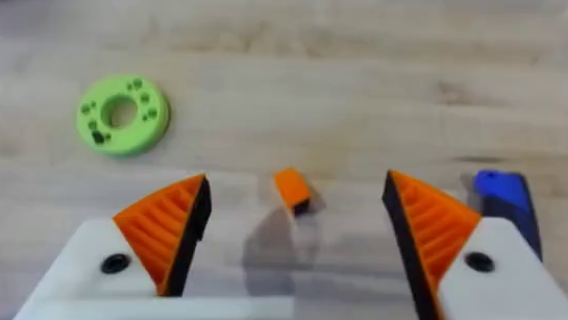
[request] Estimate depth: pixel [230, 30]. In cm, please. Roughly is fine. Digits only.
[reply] 43
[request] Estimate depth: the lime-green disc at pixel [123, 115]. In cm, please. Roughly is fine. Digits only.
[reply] 41
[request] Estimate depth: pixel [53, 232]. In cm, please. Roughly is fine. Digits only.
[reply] 38
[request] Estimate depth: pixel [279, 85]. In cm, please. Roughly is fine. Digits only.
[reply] 41
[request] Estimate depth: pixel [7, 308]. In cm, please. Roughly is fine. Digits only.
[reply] 37
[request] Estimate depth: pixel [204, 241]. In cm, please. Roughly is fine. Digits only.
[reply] 37
